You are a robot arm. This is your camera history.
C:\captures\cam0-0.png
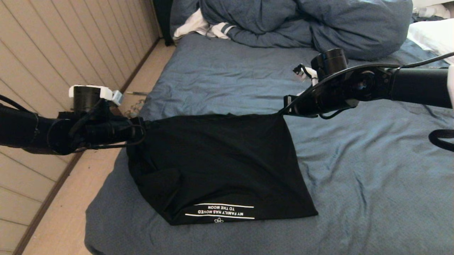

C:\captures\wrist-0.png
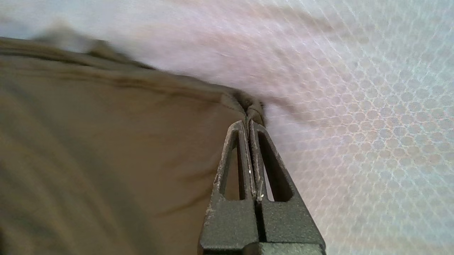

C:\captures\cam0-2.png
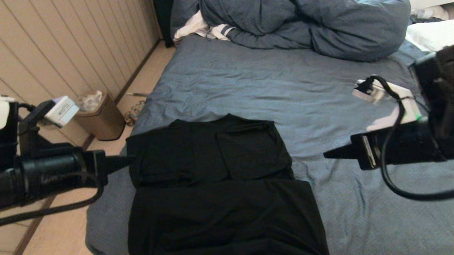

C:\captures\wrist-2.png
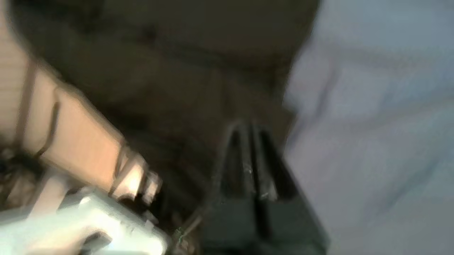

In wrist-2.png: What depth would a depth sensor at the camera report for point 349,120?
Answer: roughly 21.5cm
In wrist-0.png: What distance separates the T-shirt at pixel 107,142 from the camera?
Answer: roughly 20.8cm
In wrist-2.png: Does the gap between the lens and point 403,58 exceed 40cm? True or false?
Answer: false
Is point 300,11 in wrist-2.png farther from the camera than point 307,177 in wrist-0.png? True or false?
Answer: true
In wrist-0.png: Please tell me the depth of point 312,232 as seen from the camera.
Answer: roughly 6.9cm
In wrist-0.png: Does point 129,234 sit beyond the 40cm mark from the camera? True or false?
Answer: false
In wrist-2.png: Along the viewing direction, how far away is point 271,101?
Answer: roughly 24.0cm
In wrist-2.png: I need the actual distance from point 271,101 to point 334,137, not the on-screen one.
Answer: roughly 7.1cm
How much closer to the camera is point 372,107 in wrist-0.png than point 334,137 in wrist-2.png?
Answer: 6.3cm
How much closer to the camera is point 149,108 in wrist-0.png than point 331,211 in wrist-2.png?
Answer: 4.0cm
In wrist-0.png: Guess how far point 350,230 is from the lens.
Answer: roughly 16.8cm
